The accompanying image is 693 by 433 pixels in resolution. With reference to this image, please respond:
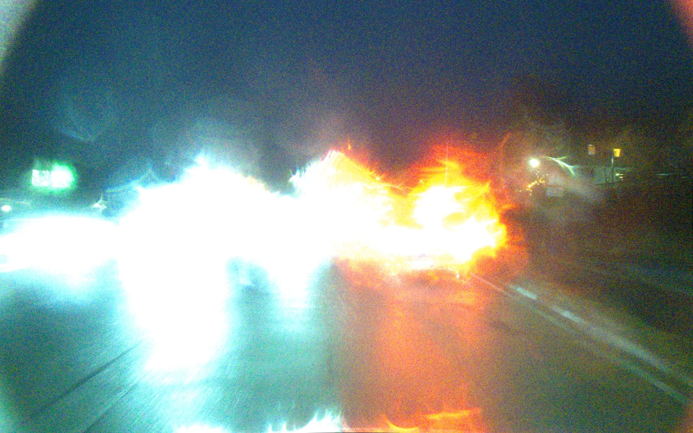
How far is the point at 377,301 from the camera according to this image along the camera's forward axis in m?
10.6

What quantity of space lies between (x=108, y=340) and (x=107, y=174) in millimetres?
67530

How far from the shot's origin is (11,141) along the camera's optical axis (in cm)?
4332

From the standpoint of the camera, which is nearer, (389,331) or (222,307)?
(389,331)

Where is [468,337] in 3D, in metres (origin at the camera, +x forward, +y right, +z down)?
(7.52, 1.50, 1.53)

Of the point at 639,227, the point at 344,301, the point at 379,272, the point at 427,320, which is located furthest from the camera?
the point at 639,227

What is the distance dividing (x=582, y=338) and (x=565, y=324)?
988 mm

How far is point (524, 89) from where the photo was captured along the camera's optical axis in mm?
21263

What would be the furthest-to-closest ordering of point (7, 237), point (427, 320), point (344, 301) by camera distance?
point (7, 237) > point (344, 301) > point (427, 320)

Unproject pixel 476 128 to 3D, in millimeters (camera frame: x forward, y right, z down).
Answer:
(31475, 6713, -4345)

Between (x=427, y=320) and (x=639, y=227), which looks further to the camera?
(x=639, y=227)

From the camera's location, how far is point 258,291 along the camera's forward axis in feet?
37.8

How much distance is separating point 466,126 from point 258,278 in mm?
20295

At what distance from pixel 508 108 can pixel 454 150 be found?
10.2 metres

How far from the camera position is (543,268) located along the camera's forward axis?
56.5 ft

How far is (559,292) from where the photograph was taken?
1081 centimetres

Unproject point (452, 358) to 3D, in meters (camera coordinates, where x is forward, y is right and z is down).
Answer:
(6.40, 1.10, 1.52)

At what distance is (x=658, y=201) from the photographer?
27.8 m

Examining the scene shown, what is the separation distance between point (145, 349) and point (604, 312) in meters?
6.52

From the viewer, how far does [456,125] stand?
31.5 meters

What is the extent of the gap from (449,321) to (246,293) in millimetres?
4172

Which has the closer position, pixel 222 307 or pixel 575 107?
pixel 222 307

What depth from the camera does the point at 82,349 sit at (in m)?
6.52
